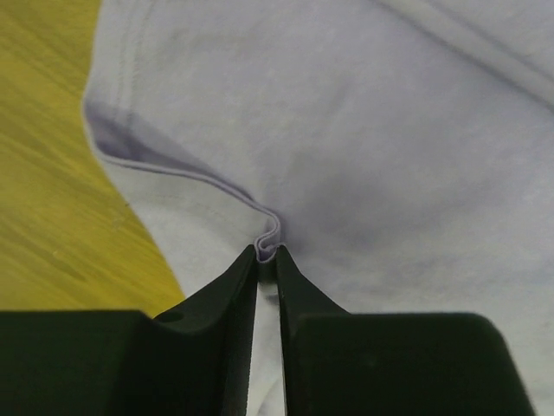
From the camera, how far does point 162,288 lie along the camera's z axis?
0.640 ft

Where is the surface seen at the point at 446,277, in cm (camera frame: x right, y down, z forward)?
(6.8, 2.7, 13.8)

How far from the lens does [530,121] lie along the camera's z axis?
0.349 feet

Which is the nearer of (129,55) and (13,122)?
(129,55)

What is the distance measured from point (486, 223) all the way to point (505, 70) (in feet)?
0.172

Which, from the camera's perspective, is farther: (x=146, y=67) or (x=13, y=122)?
(x=13, y=122)

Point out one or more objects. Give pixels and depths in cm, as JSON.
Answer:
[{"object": "cloth", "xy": [269, 237], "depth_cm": 15.1}]

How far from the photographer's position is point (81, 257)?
0.205 m

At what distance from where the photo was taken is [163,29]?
12.9 cm

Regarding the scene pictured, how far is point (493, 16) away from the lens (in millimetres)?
97

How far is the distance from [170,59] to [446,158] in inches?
4.39

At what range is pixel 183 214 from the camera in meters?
0.164

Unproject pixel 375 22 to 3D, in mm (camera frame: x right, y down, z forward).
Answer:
(31, -61, 108)

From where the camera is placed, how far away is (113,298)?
21.4 centimetres

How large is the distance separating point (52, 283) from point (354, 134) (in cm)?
22.3

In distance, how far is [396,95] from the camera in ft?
0.377

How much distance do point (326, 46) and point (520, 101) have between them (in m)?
0.064
